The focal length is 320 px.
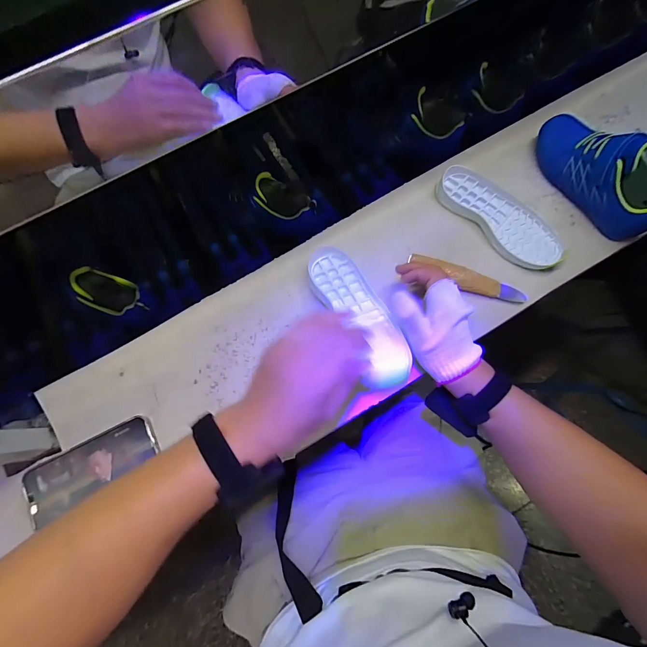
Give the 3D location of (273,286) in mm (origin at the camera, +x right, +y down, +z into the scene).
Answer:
(-76, -56, 476)

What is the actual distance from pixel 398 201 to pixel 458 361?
0.28 meters

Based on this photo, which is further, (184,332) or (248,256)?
(248,256)

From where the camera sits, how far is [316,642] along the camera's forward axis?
0.33m

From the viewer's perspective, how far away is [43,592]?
0.20 meters

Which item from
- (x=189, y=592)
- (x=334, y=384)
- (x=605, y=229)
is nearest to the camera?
(x=334, y=384)

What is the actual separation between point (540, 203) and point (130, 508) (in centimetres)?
63.0

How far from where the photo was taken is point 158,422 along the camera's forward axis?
0.42 metres

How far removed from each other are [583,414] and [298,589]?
1052mm

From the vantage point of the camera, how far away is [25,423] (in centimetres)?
46.1

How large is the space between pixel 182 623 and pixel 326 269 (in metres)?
1.19

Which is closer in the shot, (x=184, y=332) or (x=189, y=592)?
(x=184, y=332)

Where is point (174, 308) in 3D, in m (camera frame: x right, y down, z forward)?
(-0.260, -0.027, 0.553)

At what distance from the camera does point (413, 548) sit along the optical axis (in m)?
0.44

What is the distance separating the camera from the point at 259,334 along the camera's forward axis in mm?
453

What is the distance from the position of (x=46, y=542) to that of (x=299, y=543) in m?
0.32

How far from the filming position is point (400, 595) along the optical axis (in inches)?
13.26

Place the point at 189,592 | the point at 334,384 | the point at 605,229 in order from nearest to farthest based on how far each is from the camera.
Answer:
1. the point at 334,384
2. the point at 605,229
3. the point at 189,592

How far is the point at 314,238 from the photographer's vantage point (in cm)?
49.2

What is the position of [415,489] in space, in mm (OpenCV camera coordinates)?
(147, 265, 506)

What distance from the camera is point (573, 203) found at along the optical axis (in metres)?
0.48

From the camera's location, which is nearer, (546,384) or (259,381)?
(259,381)

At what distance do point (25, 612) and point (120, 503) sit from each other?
0.07 metres
